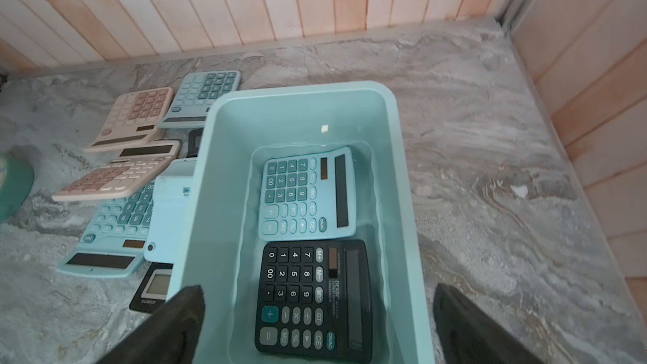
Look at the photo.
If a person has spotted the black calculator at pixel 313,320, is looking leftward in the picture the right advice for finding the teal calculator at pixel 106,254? yes
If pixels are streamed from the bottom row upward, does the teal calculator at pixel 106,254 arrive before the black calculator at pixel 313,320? no
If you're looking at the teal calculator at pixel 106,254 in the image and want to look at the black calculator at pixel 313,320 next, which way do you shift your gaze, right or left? right
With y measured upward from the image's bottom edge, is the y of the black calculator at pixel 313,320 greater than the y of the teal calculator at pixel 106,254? no
